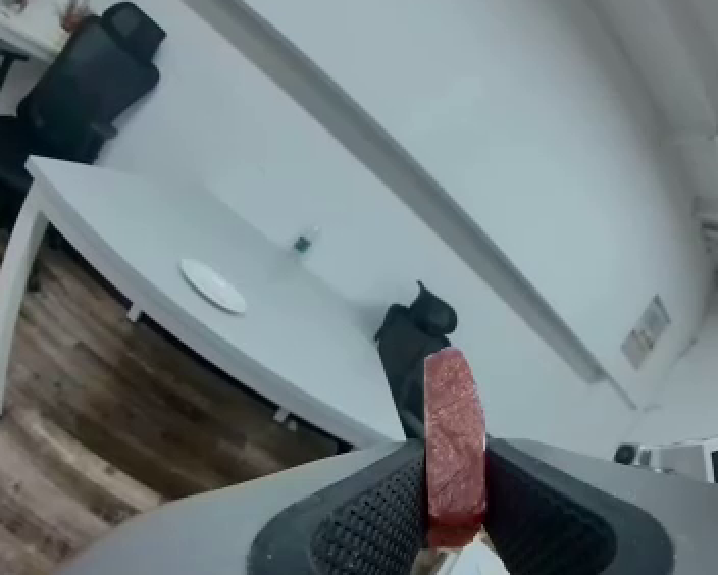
Measured from the camera, pixel (x=457, y=518) is 0.3 feet away.
Comparing pixel (x=437, y=96) with pixel (x=541, y=366), the object at greater depth is pixel (x=541, y=366).
In this photo, of pixel (x=482, y=121) and pixel (x=529, y=394), the one closer to the camera is pixel (x=482, y=121).
Along the camera's viewing axis, pixel (x=637, y=292) is 5.3 feet out.
